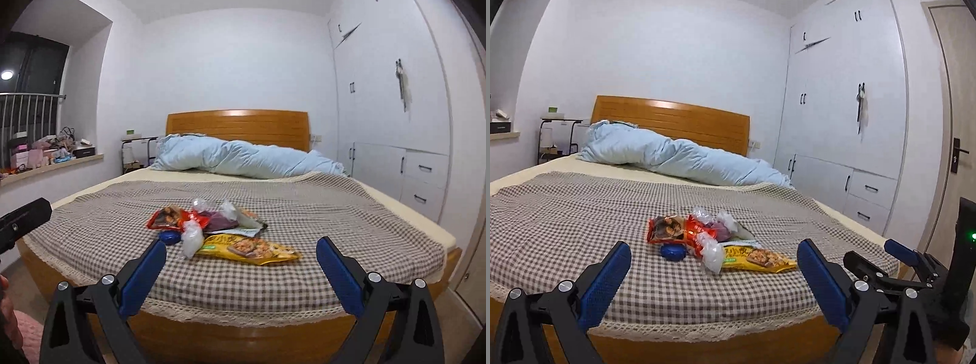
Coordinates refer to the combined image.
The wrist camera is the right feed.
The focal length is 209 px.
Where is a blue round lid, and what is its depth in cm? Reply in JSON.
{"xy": [673, 252], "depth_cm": 39.8}
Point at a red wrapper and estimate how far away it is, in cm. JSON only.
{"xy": [670, 228], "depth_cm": 44.0}
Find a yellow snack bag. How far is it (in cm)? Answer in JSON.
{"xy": [758, 256], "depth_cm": 43.3}
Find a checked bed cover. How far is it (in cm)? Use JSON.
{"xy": [547, 221], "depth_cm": 39.8}
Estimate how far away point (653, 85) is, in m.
2.061
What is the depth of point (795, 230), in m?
0.685
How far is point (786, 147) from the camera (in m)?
2.354
